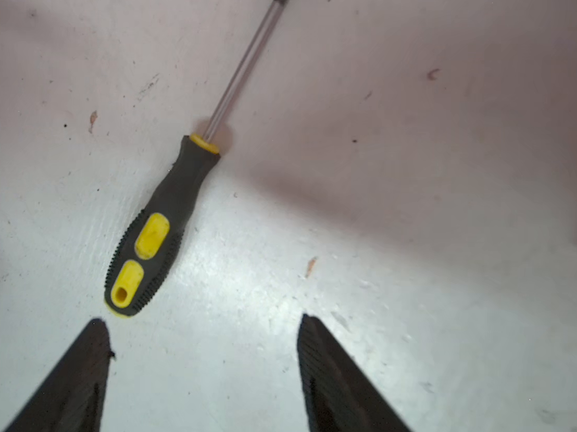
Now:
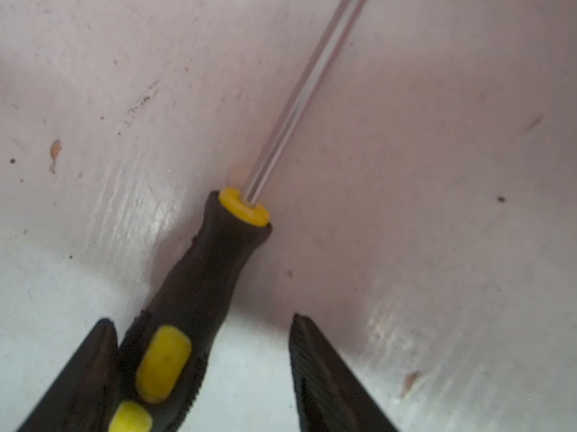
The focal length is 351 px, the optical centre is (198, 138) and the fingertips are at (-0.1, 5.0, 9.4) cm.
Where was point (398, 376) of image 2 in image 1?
[303, 260]
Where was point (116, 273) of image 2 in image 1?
[127, 199]
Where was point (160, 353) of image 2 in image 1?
[150, 229]
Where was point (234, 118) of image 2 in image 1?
[201, 94]
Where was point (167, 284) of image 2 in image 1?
[157, 191]
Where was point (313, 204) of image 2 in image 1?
[247, 145]
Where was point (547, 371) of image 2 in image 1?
[389, 252]
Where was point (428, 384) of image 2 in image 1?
[322, 266]
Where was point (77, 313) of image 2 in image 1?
[99, 230]
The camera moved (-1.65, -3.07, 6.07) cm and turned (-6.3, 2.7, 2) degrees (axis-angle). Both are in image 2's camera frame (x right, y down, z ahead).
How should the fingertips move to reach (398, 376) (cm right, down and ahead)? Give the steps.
In image 1: (303, 260)
Lens distortion: small
Without the rotation = (303, 260) rotated by (6.3, -2.7, -2) degrees = (286, 214)
Parallax in y = 214 - 376 = -162 px
Pixels from centre = 214 - 138 = 76 px
Depth = (focal length * move down - pixels from centre * move ahead) / parallax = (351 * (-3.07) - 76 * 6.07) / (-162) = (-1077.57 - 461.32) / (-162) = -1538.89 / (-162) = 9.5 cm
Right of the camera ~ 5.5 cm
Down from the camera ~ 6.1 cm
Offset = (right, down, depth) - fingertips = (5.5, 6.1, 9.5) - (-0.1, 5.0, 9.4) = (5.6, 1.1, 0.1) cm
If I closed now, would that point be between the fingertips? no
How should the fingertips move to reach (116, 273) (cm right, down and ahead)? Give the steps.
In image 1: (127, 199)
Lens distortion: small
Without the rotation = (127, 199) rotated by (6.3, -2.7, -2) degrees = (112, 163)
Parallax in y = 163 - 273 = -110 px
Pixels from centre = 163 - 138 = 25 px
Depth = (focal length * move down - pixels from centre * move ahead) / parallax = (351 * (-3.07) - 25 * 6.07) / (-110) = (-1077.57 - 151.75) / (-110) = -1229.32 / (-110) = 11.2 cm
Right of the camera ~ -2.6 cm
Down from the camera ~ 4.0 cm
Offset = (right, down, depth) - fingertips = (-2.6, 4.0, 11.2) - (-0.1, 5.0, 9.4) = (-2.5, -1.0, 1.8) cm
If I closed now, would that point be between the fingertips? no
